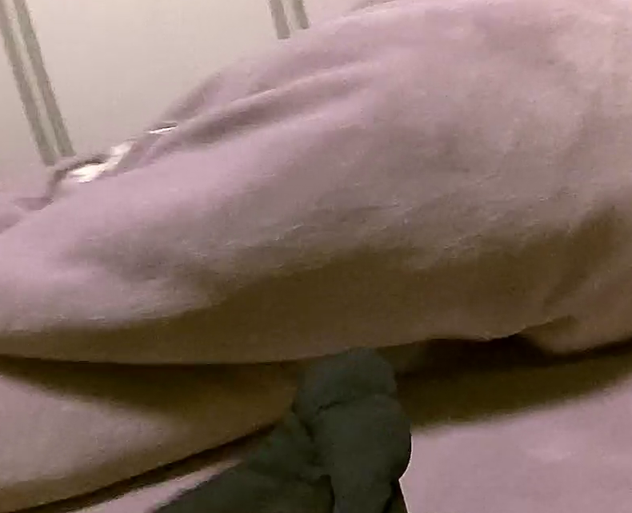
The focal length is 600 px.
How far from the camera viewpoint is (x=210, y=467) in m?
0.310

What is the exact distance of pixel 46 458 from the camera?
298 millimetres

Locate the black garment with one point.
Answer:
(354, 426)

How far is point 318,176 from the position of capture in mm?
264

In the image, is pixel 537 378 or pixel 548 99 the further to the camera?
pixel 537 378

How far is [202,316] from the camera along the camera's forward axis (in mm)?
283

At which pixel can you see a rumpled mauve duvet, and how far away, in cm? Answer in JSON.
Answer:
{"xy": [428, 191], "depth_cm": 25.4}

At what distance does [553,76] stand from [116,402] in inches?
10.97

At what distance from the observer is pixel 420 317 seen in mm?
282

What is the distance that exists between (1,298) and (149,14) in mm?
1552

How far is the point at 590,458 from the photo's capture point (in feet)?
0.774

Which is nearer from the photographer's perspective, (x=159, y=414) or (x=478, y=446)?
(x=478, y=446)

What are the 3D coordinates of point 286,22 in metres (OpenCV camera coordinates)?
(-0.096, -0.702, 1.684)

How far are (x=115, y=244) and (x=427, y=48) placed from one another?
182mm

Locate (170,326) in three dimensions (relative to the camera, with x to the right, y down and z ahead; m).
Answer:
(-0.072, 0.033, 0.286)

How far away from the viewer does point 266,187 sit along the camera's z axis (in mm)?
271

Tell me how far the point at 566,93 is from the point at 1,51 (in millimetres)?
1821

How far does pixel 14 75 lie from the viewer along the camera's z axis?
63.88 inches
